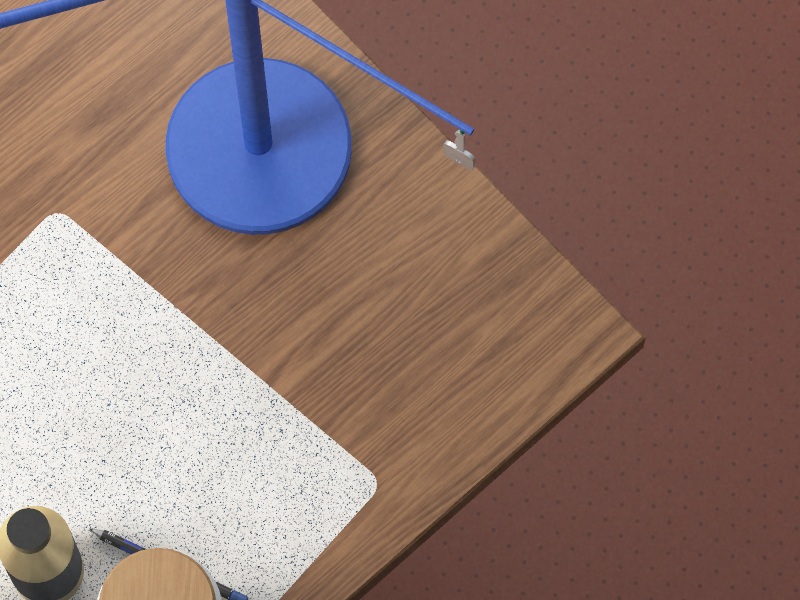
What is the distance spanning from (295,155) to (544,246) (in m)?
0.205

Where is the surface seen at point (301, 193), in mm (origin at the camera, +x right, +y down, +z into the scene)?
(-76, -82, 2324)

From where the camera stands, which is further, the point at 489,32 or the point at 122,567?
the point at 489,32

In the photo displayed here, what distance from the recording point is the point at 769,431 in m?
3.005

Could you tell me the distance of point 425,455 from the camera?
2.272 metres

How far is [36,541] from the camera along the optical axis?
83.43 inches

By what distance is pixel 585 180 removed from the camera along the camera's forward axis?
3090 mm

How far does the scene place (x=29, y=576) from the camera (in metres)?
2.149

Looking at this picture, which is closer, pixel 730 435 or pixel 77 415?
pixel 77 415

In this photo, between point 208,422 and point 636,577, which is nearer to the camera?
point 208,422

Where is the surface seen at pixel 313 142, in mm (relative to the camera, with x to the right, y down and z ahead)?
(-67, -122, 2338)

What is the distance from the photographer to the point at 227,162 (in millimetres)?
2332

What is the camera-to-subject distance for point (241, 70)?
85.74 inches

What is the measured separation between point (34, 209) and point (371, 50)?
2.826 ft

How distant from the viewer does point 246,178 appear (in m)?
2.328

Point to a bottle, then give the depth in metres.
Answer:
(40, 554), 2.135 metres

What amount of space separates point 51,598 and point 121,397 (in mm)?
169

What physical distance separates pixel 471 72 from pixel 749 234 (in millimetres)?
333
